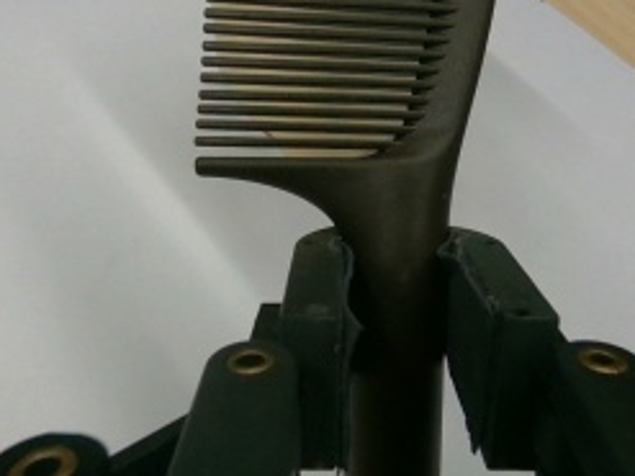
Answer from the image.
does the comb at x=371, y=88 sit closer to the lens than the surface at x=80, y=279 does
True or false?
true

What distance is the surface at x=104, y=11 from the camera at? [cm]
approx. 27.9 cm

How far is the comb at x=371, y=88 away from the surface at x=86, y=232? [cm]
approx. 16.3 cm

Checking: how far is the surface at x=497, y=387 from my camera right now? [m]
approx. 0.072 m

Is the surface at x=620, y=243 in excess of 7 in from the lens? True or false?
true

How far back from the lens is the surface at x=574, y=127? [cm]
approx. 26.9 cm

